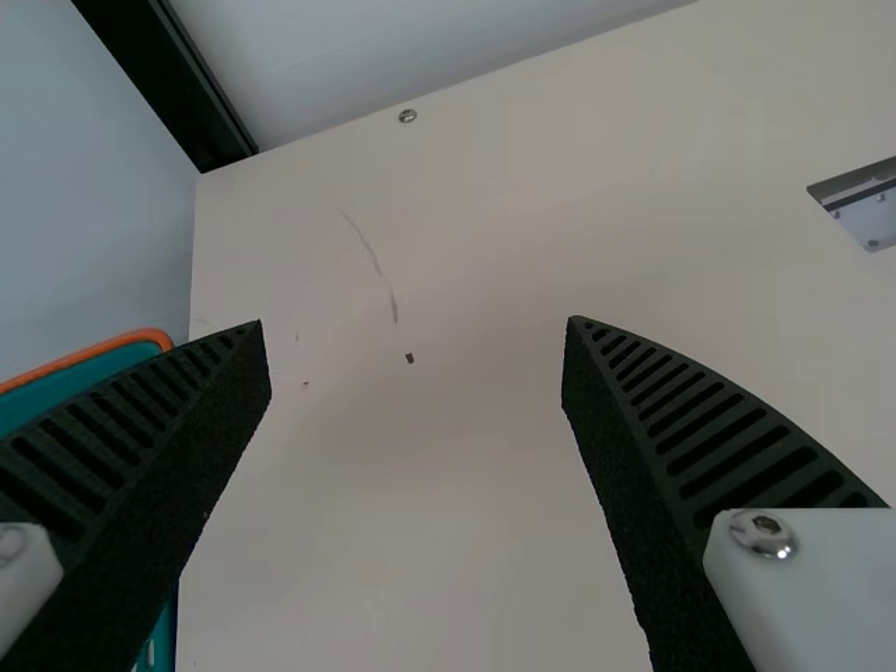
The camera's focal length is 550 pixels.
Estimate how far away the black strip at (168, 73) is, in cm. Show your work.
Actual span ≈ 4.8 cm
Edge pixels: (141, 94), (197, 52)
Span in pixels = √((197 − 141)² + (94 − 52)²) = 70 px
Depth = focal length × actual span ÷ span in pixels = 550 × 4.8 ÷ 70 = 37.7 cm
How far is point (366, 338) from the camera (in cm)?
30.3
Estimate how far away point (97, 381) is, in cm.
42.4
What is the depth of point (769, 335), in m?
0.255
